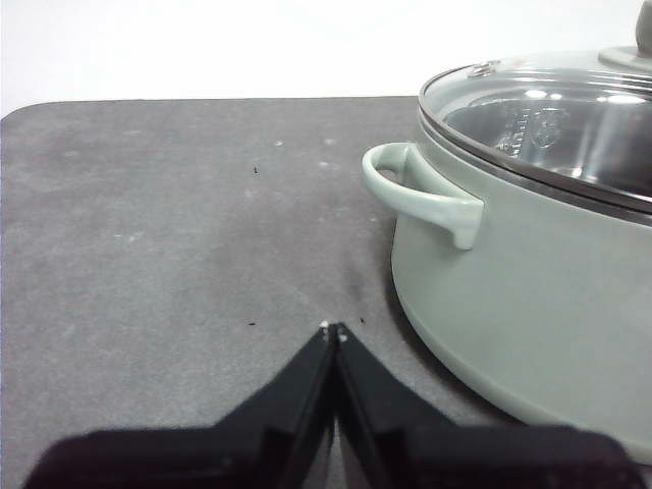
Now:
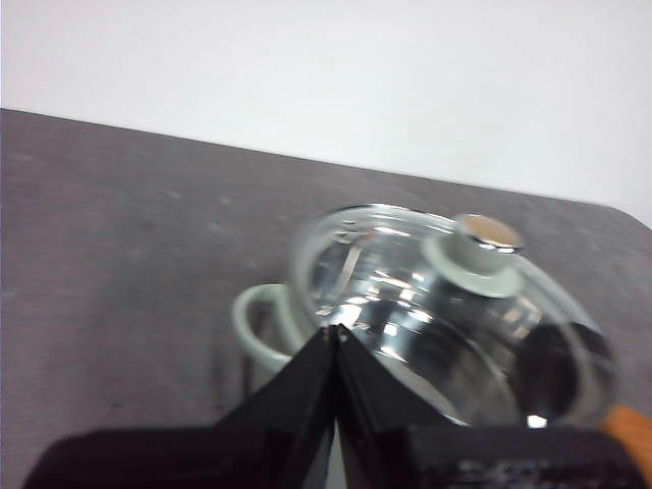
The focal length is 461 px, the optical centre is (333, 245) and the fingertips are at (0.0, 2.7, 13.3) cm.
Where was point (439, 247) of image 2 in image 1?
[627, 50]
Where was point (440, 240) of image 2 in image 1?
[626, 45]
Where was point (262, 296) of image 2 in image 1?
[388, 159]
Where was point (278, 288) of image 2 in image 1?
[410, 146]
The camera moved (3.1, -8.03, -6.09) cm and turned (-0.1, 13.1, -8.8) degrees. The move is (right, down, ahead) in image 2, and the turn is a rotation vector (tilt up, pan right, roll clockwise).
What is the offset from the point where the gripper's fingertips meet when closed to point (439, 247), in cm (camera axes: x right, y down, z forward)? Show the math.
Match in image 1: (627, 50)
Lens distortion: small
Without the rotation = (627, 50) rotated by (0.1, -13.1, 8.8) degrees = (518, 105)
Disparity in y = 105 − 247 = -142 px
Pixels from centre = 105 − 245 = -140 px
Depth = (focal length × move down − pixels from centre × move ahead) ÷ disparity = (461 × (-8.03) − (-140) × (-6.09)) ÷ (-142) = (-3701.83 − 852.6) ÷ (-142) = -4554.43 ÷ (-142) = 32.1 cm
Right of the camera = (x − centre x) × depth ÷ focal length = (439 − 333) × 32.1 ÷ 461 = 7.4 cm
Down from the camera = (y − centre y) × depth ÷ focal length = (247 − 245) × 32.1 ÷ 461 = 0.1 cm
From the fingertips = (right, down, depth) − fingertips = (7.4, 0.1, 32.1) − (0.0, 2.7, 13.3) = (7.4, -2.6, 18.8) cm
Between the fingers? no
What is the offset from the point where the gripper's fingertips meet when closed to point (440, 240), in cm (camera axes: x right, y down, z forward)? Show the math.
Match in image 1: (626, 45)
Lens distortion: small
Without the rotation = (626, 45) rotated by (0.1, -13.1, 8.8) degrees = (518, 101)
Disparity in y = 101 − 240 = -139 px
Pixels from centre = 101 − 245 = -144 px
Depth = (focal length × move down − pixels from centre × move ahead) ÷ disparity = (461 × (-8.03) − (-144) × (-6.09)) ÷ (-139) = (-3701.83 − 876.96) ÷ (-139) = -4578.79 ÷ (-139) = 32.9 cm
Right of the camera = (x − centre x) × depth ÷ focal length = (440 − 333) × 32.9 ÷ 461 = 7.6 cm
Down from the camera = (y − centre y) × depth ÷ focal length = (240 − 245) × 32.9 ÷ 461 = -0.4 cm
From the fingertips = (right, down, depth) − fingertips = (7.6, -0.4, 32.9) − (0.0, 2.7, 13.3) = (7.6, -3.1, 19.6) cm
Between the fingers? no
